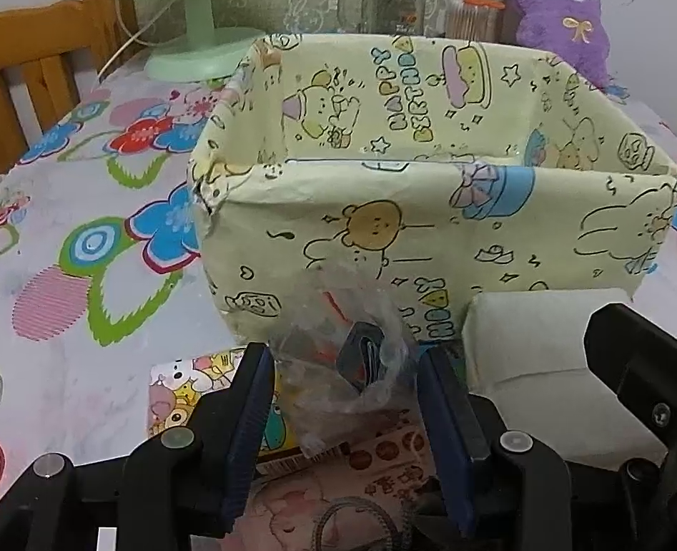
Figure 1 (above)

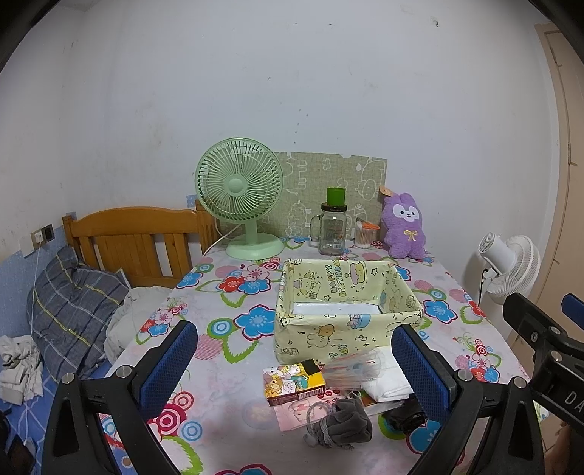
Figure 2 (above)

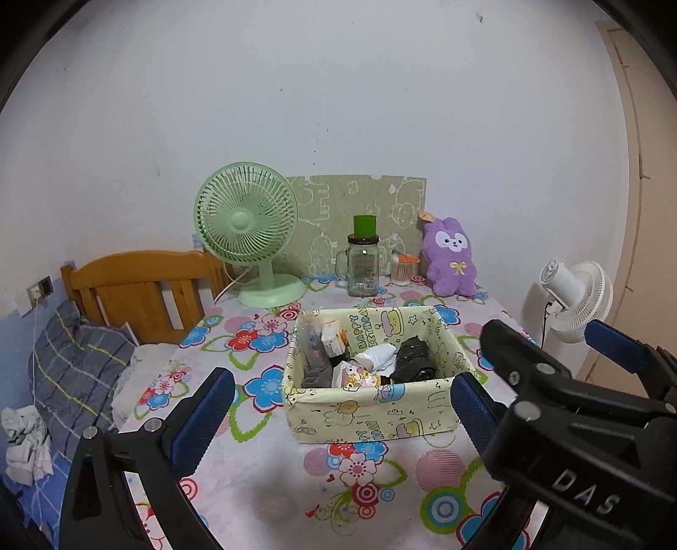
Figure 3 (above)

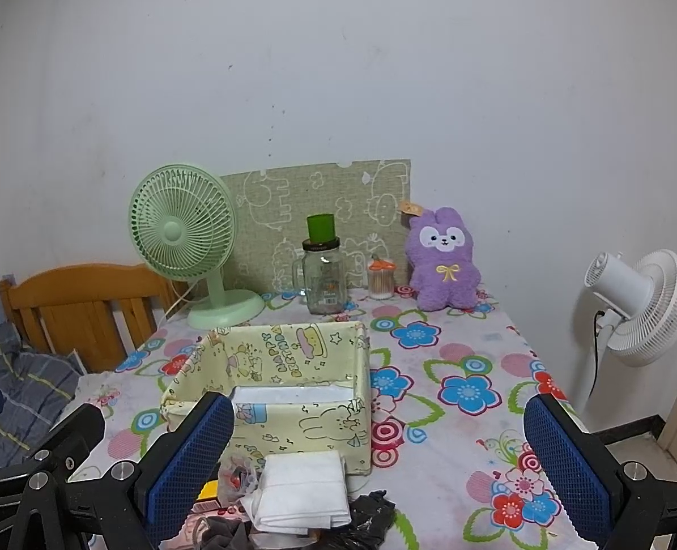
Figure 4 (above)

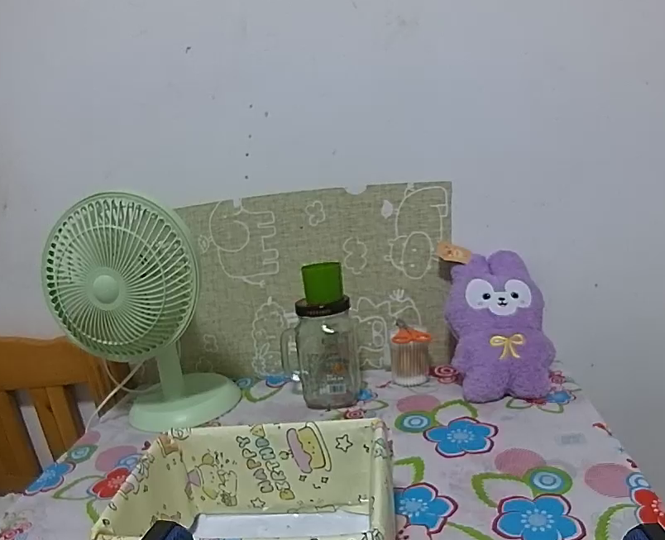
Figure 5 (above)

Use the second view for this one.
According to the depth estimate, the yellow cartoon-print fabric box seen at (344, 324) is 0.256 m from the camera.
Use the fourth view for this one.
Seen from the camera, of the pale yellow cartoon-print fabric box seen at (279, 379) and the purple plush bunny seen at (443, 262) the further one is the purple plush bunny.
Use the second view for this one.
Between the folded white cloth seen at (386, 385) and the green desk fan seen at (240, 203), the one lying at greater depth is the green desk fan.
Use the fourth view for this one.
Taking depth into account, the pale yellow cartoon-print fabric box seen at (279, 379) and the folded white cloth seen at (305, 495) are 0.215 m apart.
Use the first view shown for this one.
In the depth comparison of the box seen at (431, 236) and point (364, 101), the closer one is the box seen at (431, 236).
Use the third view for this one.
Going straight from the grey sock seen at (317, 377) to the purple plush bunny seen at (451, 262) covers 0.458 m.
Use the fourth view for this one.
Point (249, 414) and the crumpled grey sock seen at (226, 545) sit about 0.115 m from each other.
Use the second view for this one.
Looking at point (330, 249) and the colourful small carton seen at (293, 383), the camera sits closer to the colourful small carton seen at (293, 383).
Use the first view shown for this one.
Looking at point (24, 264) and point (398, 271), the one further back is point (24, 264).
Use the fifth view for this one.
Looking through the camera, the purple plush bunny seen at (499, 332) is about 0.623 m away.
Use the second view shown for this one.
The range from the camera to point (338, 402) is 0.192 m.
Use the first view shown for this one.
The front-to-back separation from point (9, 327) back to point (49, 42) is 0.309 m.
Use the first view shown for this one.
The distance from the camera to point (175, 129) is 0.357 m.
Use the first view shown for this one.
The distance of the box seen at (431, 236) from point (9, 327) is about 0.235 m.
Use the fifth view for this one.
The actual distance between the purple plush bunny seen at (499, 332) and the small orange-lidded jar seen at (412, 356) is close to 0.129 m.
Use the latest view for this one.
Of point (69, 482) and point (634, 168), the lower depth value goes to point (69, 482).
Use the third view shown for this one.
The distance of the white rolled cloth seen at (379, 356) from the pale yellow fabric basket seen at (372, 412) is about 0.108 m.
